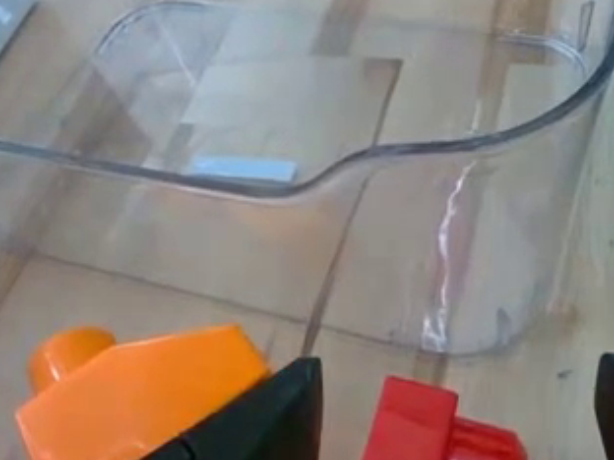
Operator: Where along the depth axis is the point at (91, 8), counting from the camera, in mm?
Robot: 348 millimetres or so.
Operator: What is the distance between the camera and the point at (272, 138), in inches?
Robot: Approximately 10.3 inches.
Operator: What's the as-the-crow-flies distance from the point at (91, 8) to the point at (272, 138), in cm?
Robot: 14.8 centimetres
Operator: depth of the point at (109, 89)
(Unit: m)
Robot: I'd say 0.306 metres.
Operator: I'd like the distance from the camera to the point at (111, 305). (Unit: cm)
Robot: That's 23.5 centimetres.
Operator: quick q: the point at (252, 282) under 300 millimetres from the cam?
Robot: Yes
